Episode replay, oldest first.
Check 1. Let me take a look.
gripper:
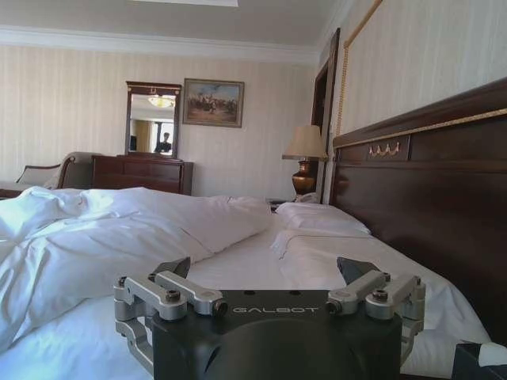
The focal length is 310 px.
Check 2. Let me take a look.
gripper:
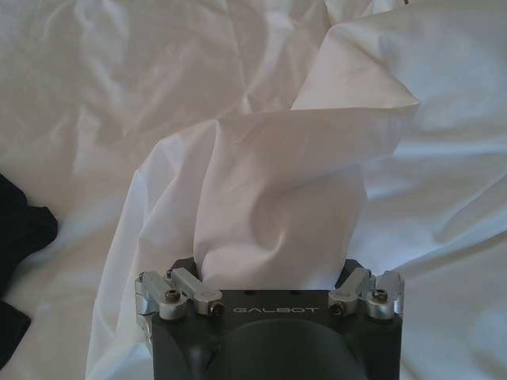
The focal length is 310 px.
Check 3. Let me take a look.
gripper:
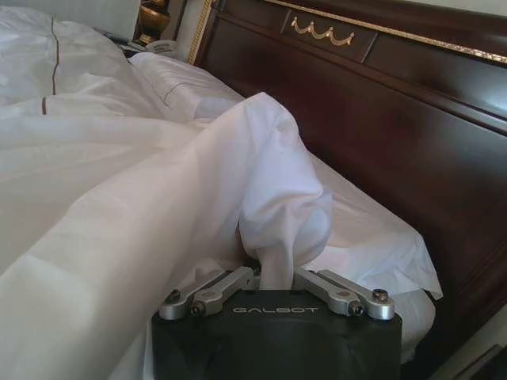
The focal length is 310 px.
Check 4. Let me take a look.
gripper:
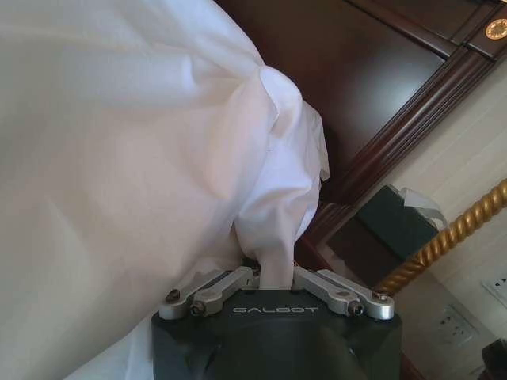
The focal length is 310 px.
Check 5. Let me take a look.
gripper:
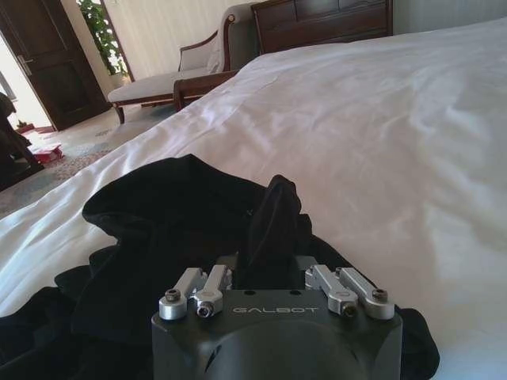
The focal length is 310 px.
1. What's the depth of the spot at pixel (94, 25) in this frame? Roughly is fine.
About 4.5 m.
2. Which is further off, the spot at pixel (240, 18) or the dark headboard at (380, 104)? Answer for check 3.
It would be the spot at pixel (240, 18).
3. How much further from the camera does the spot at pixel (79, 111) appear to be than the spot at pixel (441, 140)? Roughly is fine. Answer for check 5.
Looks like 4.0 m.
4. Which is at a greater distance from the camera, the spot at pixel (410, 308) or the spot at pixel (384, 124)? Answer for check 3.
The more distant is the spot at pixel (384, 124).
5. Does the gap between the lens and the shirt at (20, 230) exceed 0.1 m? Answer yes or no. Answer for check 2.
Yes.
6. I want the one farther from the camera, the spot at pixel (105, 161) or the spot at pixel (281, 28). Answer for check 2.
The spot at pixel (281, 28) lies farther out.
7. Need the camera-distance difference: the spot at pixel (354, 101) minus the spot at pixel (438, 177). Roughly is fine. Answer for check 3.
Estimated 0.2 m.
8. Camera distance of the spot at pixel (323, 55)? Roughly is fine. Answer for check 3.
I'd say 1.2 m.
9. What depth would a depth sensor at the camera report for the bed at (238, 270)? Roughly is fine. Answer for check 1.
Approximately 1.1 m.
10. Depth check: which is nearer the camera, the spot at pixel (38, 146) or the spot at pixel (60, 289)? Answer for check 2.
Looks like the spot at pixel (60, 289).
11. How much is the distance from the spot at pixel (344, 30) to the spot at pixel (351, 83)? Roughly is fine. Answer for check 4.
About 0.1 m, straight-line.
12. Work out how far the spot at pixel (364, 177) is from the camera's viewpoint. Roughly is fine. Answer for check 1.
1.7 m.
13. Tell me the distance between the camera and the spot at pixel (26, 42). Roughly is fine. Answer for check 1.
That's 4.2 m.
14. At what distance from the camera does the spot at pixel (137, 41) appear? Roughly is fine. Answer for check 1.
It's roughly 4.1 m from the lens.
